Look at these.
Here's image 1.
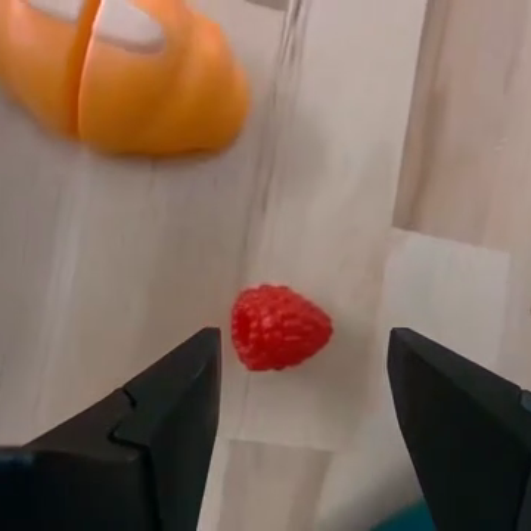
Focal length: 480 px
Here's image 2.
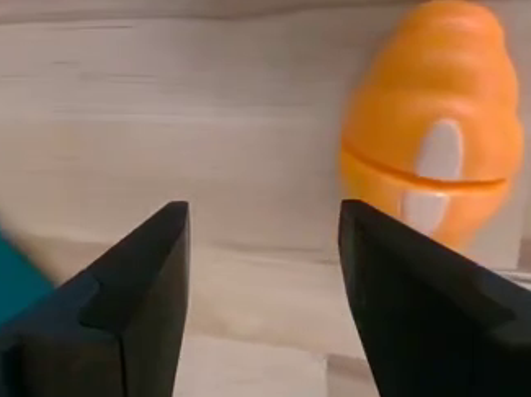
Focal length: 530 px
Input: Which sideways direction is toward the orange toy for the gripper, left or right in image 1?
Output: left
